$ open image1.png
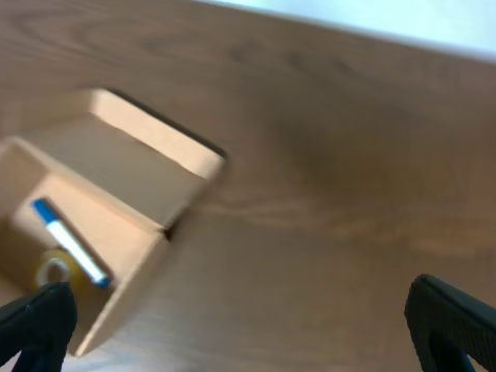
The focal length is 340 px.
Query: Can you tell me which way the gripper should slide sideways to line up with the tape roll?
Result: left
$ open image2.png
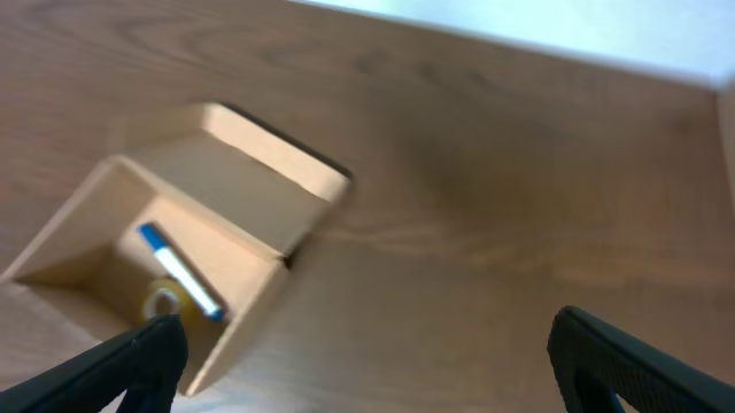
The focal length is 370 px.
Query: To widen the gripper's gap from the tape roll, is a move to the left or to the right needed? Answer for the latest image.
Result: right
